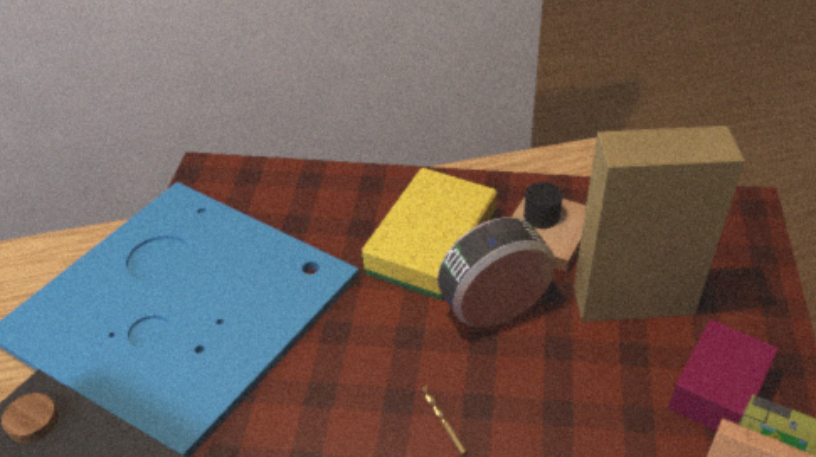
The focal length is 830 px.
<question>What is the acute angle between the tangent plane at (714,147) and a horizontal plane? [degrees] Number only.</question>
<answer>0</answer>
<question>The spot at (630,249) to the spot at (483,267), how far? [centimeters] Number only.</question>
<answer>10</answer>
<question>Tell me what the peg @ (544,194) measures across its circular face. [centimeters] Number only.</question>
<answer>3</answer>
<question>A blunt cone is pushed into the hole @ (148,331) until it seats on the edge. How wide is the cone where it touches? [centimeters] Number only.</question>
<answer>3</answer>
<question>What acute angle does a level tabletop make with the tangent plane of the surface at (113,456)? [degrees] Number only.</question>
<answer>0</answer>
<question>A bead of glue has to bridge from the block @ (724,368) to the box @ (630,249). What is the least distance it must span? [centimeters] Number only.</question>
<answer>3</answer>
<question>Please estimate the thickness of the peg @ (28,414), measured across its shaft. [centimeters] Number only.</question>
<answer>3</answer>
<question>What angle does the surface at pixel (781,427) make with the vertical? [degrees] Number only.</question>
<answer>90</answer>
